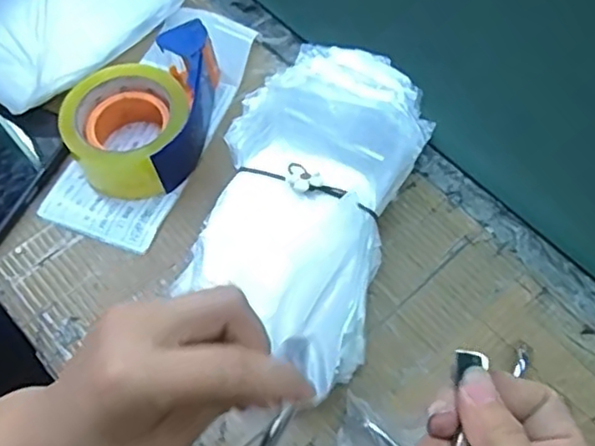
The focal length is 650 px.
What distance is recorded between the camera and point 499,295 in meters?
0.508

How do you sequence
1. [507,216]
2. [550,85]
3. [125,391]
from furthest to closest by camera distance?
[550,85] > [507,216] > [125,391]

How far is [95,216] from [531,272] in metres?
0.361

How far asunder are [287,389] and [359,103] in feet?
0.883

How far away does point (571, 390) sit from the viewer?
0.468m

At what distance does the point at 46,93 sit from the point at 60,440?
1.314ft

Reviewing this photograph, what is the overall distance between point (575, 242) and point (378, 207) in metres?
0.305

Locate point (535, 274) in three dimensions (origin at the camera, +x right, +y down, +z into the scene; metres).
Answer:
(0.191, 0.041, 0.515)

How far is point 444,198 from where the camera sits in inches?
21.72

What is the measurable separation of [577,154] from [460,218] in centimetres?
24.2

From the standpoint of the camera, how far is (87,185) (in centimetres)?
56.2

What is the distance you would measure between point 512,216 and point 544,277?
5.9cm

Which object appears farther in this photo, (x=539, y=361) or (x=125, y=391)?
(x=539, y=361)

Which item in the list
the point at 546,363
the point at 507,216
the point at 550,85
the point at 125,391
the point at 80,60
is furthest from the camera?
the point at 550,85

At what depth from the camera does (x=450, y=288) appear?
0.515m

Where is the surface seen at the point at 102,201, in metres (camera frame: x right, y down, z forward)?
(-0.163, -0.018, 0.554)

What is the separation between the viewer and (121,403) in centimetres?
25.6

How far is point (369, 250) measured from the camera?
495 mm

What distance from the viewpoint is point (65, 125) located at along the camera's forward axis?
551 millimetres

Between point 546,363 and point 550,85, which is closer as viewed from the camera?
point 546,363

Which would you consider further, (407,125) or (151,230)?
(151,230)

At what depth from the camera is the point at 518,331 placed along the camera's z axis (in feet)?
1.617

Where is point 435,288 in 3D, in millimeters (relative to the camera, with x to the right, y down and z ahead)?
(111, 52, 515)
